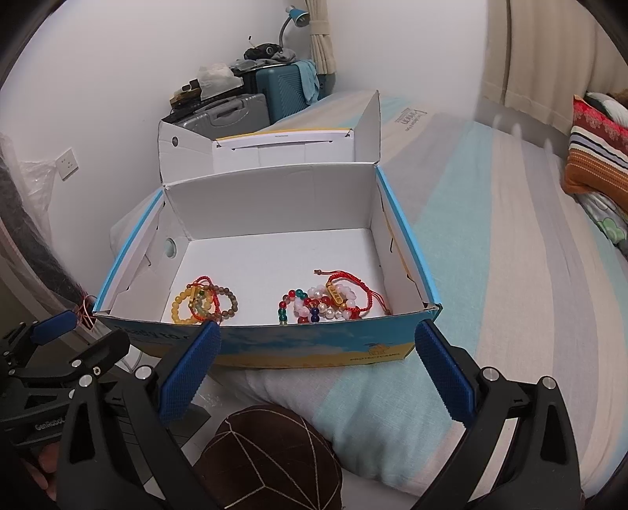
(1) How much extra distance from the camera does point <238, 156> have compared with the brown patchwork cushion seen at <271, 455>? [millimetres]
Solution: I'd say 349 millimetres.
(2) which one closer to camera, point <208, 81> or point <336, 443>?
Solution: Point <336, 443> sits closer.
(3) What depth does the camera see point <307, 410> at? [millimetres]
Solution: 231 millimetres from the camera.
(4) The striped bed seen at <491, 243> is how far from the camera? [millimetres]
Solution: 369 millimetres, roughly.
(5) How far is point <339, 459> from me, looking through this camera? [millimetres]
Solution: 199 millimetres from the camera.
